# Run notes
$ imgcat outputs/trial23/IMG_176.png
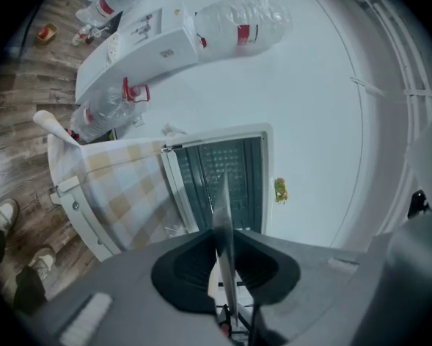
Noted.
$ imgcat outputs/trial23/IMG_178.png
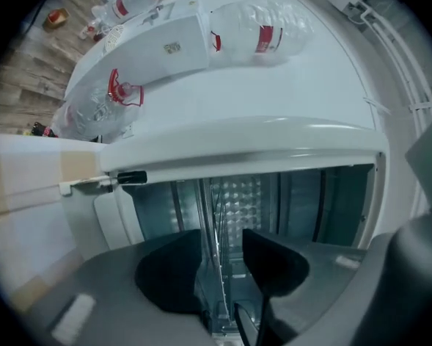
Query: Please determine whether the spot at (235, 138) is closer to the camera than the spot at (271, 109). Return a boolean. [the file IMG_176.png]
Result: true
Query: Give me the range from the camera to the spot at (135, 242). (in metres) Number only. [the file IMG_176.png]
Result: 0.147
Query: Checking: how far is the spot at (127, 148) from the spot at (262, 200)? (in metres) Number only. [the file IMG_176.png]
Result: 0.324
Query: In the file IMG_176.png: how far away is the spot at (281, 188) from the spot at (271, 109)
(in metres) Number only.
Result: 0.451
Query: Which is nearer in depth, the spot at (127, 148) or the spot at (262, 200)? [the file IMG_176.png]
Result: spot at (127, 148)
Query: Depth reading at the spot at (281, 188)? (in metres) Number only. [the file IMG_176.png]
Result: 0.427
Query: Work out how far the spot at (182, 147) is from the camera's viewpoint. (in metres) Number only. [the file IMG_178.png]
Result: 0.050
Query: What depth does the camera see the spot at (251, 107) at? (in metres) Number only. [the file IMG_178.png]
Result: 0.431
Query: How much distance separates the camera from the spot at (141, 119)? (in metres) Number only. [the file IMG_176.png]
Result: 0.637
